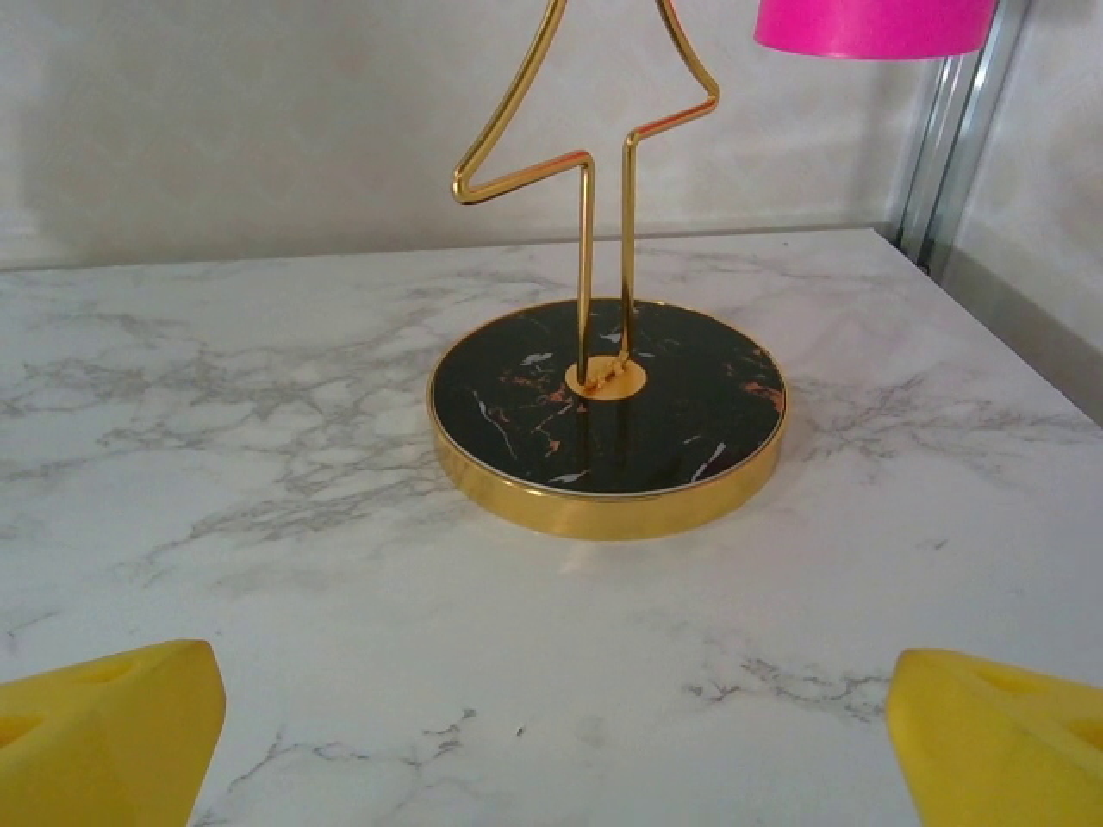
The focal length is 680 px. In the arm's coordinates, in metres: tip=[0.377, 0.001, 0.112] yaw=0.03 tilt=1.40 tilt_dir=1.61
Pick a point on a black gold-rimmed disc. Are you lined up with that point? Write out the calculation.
Black gold-rimmed disc: at (660, 460)
Where the gripper would land if lowered straight down: below the image
Offset right in the image ≈ 0.034 m
Offset up in the image ≈ 0.144 m
Image right, in the arm's axes = (cos(yaw), sin(yaw)) = (cos(0.03), sin(0.03)) = (1.000, 0.030)
Image up, in the arm's axes = (-sin(yaw), cos(yaw)) = (-0.030, 1.000)
Move = offset right × image right + offset up × image up = 0.034 × (1.000, 0.030) + 0.144 × (-0.030, 1.000) = (0.030, 0.145) m
Target = tip + move = (0.377, 0.001) + (0.030, 0.145) = (0.407, 0.146) m
Distance to move = √(0.030² + 0.145²) = 0.148 m
Lined up (within 0.02 m)? 0.148 ≥ 0.02, so no
